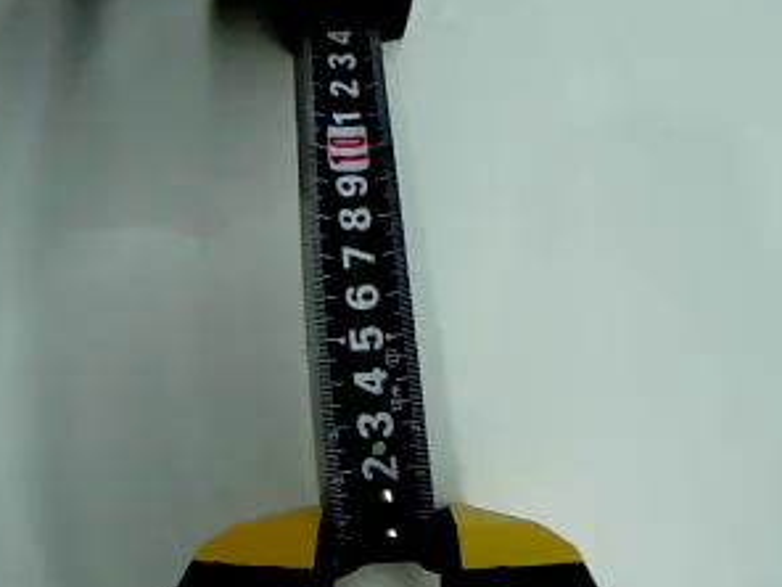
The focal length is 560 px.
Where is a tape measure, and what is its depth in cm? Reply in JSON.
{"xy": [363, 347], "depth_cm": 12.2}
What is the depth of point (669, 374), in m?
0.133
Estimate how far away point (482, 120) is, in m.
0.157
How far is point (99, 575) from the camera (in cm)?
12.1
